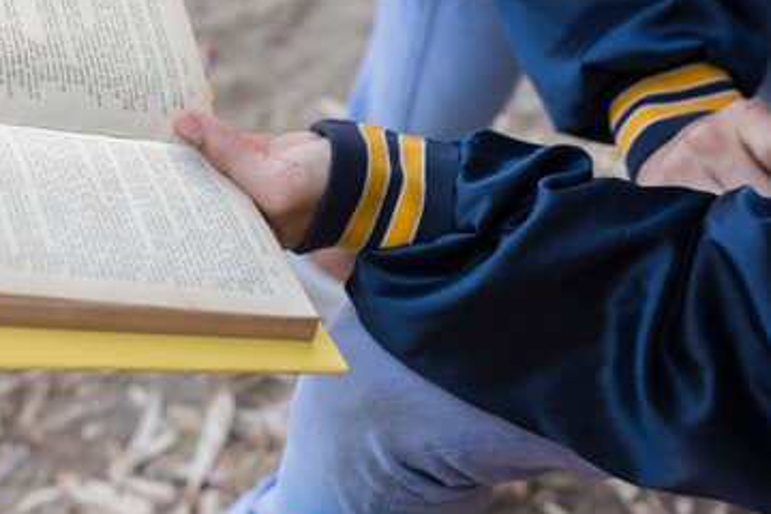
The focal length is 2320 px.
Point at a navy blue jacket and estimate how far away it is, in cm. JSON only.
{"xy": [568, 298], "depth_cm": 98.8}
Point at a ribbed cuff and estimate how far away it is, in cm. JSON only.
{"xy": [382, 189], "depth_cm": 102.3}
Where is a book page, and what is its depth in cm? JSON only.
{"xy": [78, 219], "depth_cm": 98.1}
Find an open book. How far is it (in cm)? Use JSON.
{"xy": [41, 153], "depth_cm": 101.6}
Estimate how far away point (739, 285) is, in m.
0.96
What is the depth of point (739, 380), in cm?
95.4
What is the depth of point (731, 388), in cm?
95.4
